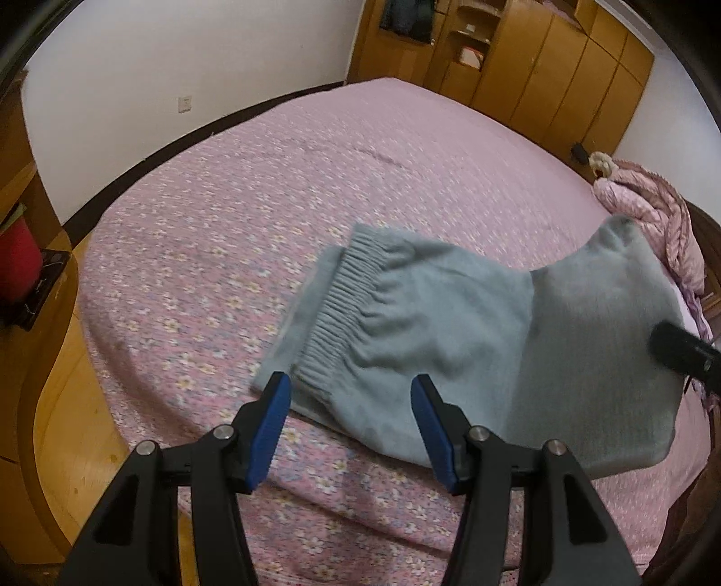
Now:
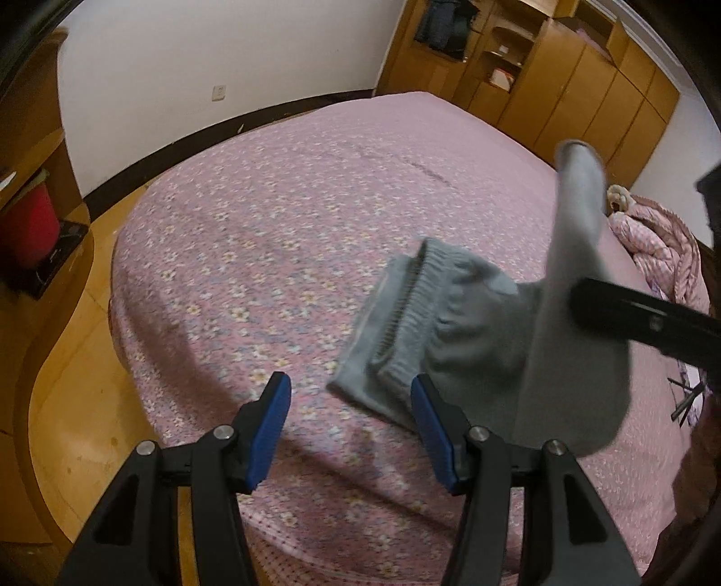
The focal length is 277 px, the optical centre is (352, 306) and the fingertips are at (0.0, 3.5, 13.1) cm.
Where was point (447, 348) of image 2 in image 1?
[375, 342]
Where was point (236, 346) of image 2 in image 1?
[167, 356]
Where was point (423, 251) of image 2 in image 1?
[351, 240]
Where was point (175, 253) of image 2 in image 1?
[121, 274]
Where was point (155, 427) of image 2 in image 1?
[124, 437]
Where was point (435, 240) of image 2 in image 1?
[363, 227]
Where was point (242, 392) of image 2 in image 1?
[171, 398]
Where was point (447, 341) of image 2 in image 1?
[375, 335]
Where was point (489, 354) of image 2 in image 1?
[426, 344]
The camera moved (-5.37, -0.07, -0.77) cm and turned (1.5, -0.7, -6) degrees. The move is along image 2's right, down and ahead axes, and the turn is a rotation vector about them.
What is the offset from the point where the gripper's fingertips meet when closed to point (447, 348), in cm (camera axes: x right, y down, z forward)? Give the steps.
Same point in image 1: (375, 342)
Lens distortion: small
Without the rotation = (375, 342) rotated by (-1.5, 0.7, 6) degrees = (374, 352)
Parallax in x = 374 - 447 = -73 px
Pixels from centre = 374 - 352 = 22 px
Depth = (focal length * move right - pixels from centre * move ahead) / parallax = (277 * (-5.37) - 22 * (-0.77)) / (-73) = (-1487.49 - (-16.94)) / (-73) = -1470.55 / (-73) = 20.1 cm
Right of the camera: about 7.2 cm
Down from the camera: about 3.2 cm
Offset = (right, down, depth) - fingertips = (7.2, 3.2, 20.1) - (0.0, 3.5, 13.1) = (7.2, -0.3, 7.0) cm
Would the fingertips close on that exact spot? no
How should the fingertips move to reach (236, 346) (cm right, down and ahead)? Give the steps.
Same point in image 1: (167, 356)
Lens distortion: too large to triangulate
Depth by eye: about 16.6 cm
Right of the camera: about -7.5 cm
Down from the camera: about 2.6 cm
Offset = (right, down, depth) - fingertips = (-7.5, 2.6, 16.6) - (0.0, 3.5, 13.1) = (-7.5, -0.9, 3.5) cm
Would the fingertips close on that exact spot? no
